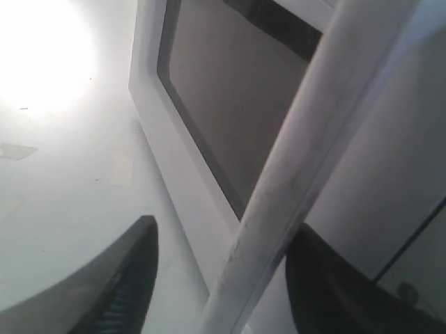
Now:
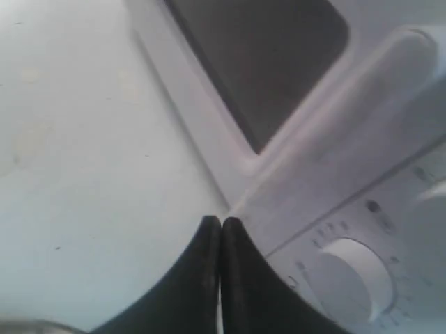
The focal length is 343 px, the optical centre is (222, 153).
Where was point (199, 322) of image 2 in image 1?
on the gripper
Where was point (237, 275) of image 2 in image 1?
on the gripper
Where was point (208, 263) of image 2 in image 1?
on the gripper
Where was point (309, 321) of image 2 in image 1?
on the gripper
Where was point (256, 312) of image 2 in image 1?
on the gripper
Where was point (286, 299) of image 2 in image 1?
on the gripper
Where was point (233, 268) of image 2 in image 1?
on the gripper
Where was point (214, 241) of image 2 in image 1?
on the gripper
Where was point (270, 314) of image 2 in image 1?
on the gripper
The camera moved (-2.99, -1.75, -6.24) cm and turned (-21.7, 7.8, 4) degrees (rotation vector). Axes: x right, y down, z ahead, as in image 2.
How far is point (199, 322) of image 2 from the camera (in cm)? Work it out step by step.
Same point in image 1: it moves with the camera, so can't triangulate
Depth ≈ 6.1 cm
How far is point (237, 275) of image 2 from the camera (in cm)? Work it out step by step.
Same point in image 1: it moves with the camera, so can't triangulate
Depth ≈ 8.1 cm
